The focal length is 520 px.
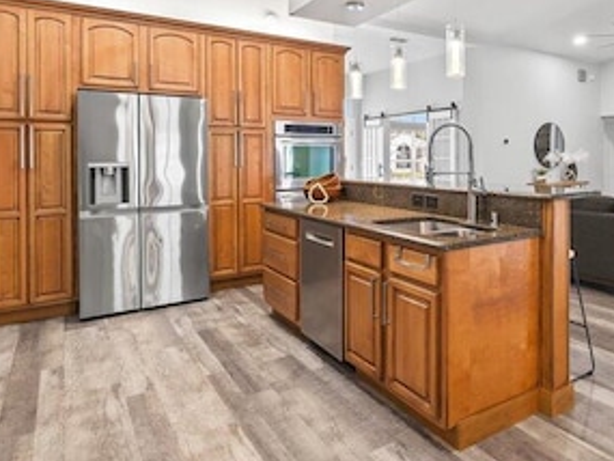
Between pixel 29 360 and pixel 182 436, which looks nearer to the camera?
pixel 182 436

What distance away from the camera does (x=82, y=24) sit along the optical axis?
474 cm

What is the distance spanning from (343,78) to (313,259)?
2936mm

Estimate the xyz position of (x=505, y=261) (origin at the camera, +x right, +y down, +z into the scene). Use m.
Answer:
(0.96, 0.15, 2.38)

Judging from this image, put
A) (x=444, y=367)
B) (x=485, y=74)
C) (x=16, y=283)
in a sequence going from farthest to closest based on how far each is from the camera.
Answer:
1. (x=485, y=74)
2. (x=16, y=283)
3. (x=444, y=367)

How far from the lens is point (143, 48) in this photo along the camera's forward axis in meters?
4.92

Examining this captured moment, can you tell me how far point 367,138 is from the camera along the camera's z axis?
33.1ft

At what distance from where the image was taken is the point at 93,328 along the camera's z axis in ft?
15.1

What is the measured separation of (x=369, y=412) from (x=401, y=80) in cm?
208

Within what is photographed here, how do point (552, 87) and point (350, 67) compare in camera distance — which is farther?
point (552, 87)

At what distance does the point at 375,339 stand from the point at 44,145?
10.8 ft

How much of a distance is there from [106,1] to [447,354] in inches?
193

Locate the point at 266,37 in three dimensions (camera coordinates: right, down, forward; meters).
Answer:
(-0.35, -1.95, 5.28)

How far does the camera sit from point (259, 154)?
5.42 metres

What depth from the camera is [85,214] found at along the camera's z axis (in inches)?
183

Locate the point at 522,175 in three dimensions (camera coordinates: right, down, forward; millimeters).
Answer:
(3635, -915, 8146)

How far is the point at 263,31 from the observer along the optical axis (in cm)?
601

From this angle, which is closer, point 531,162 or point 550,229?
point 550,229

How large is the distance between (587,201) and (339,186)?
2405 mm

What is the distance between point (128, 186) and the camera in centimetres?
473

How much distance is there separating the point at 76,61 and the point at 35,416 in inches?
112

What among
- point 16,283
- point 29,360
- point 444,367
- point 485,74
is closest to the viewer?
point 444,367

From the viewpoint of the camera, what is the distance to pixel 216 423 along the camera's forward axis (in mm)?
2874
